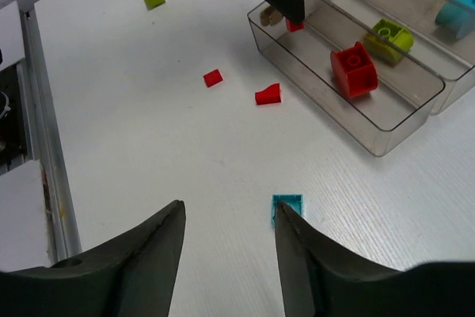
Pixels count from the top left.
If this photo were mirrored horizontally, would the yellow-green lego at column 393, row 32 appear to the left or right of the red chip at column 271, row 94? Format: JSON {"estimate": "left"}
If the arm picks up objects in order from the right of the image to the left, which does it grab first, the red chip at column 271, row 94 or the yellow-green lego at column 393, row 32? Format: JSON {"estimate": "the yellow-green lego"}
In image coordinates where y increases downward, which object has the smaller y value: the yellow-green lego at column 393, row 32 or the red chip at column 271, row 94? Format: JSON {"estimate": "the yellow-green lego"}
